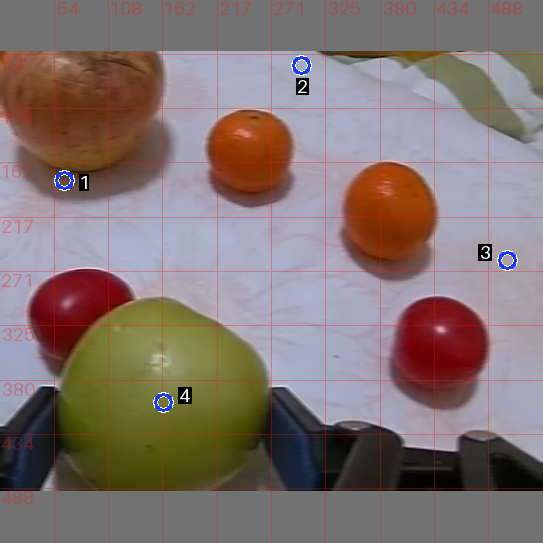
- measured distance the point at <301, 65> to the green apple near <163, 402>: 253 mm
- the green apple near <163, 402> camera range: 116 mm
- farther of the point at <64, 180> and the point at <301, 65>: the point at <301, 65>
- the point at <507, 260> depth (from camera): 238 mm
